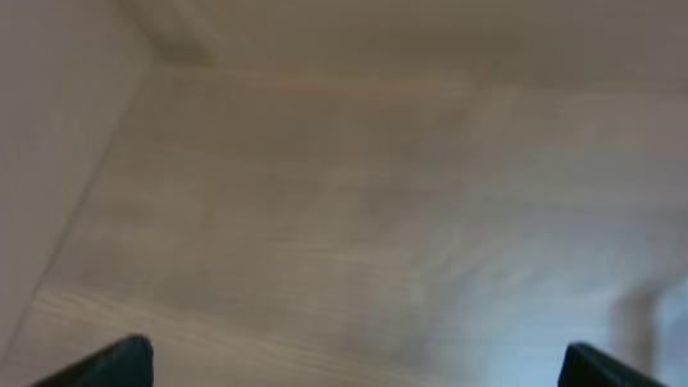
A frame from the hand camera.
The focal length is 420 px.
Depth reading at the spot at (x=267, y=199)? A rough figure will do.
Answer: ~539 mm
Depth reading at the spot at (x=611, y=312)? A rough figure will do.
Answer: ~396 mm
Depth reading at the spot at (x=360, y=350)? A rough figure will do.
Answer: ~431 mm
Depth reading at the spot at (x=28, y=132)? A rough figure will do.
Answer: ~532 mm
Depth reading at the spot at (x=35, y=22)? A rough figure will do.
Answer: ~522 mm
